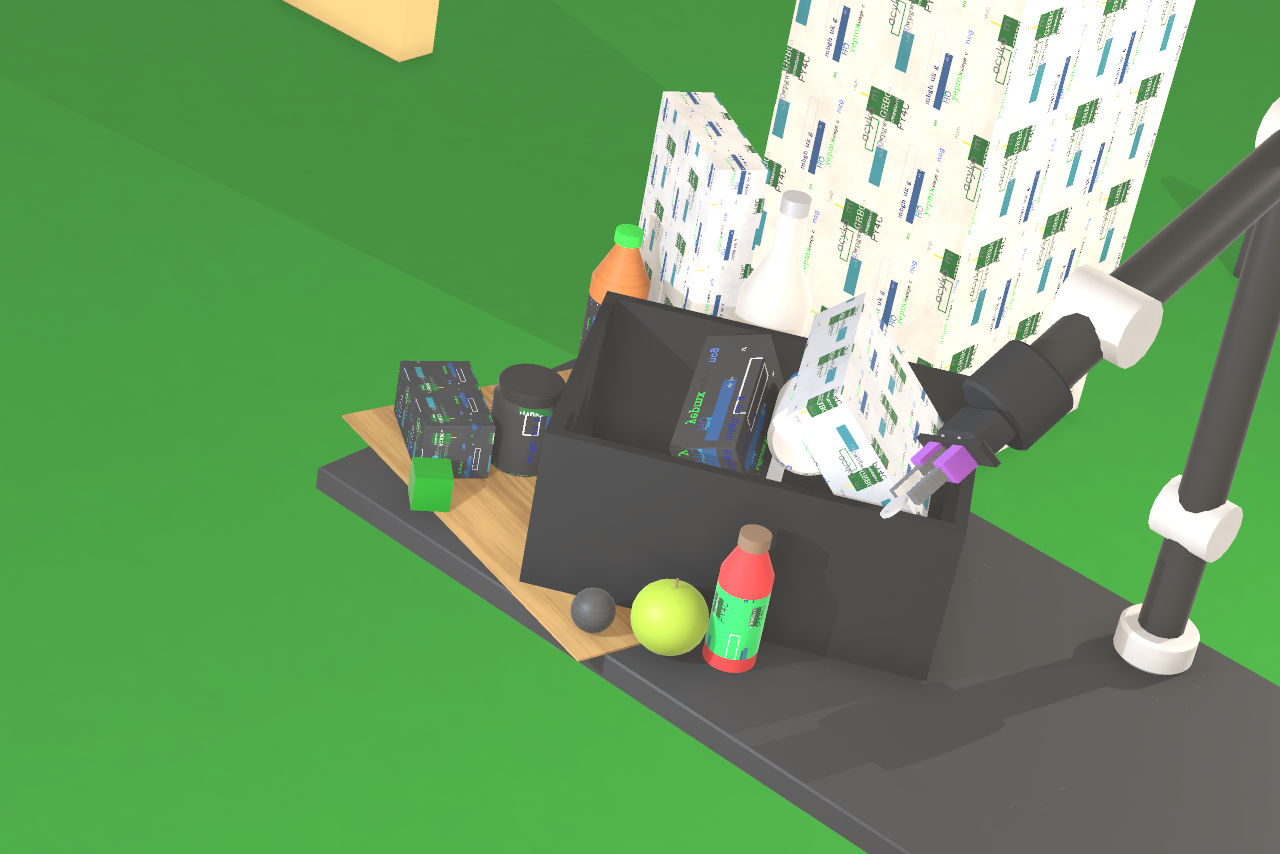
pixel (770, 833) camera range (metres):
3.60
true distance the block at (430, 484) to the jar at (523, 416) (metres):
0.12
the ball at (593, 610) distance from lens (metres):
2.44
